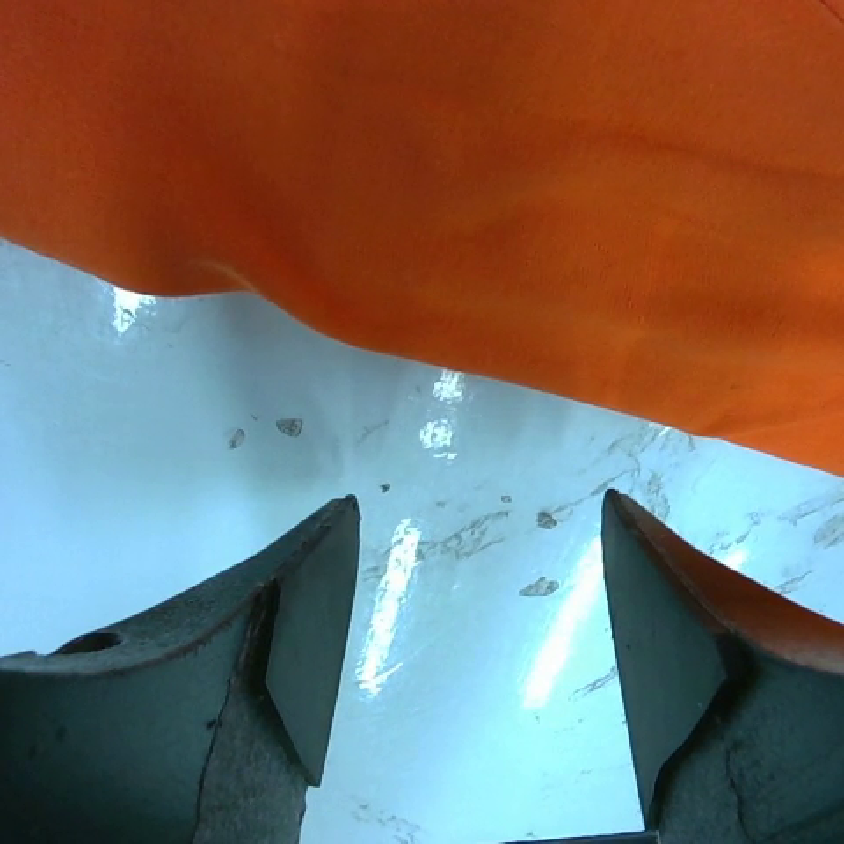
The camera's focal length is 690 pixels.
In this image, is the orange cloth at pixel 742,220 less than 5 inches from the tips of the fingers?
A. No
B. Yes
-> B.
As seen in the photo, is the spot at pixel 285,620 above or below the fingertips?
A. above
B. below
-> B.
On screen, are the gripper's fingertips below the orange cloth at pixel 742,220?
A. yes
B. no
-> A.
